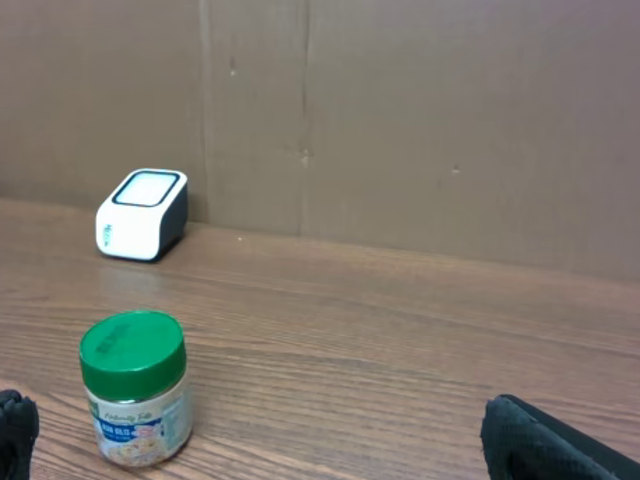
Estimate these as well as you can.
Question: Camera-to-green-lidded jar at x=134, y=365 range, in cm? Leave out the unit.
Answer: 26.9

Question: Would the gripper have to move left or right to meet the green-lidded jar at x=134, y=365?
Answer: left

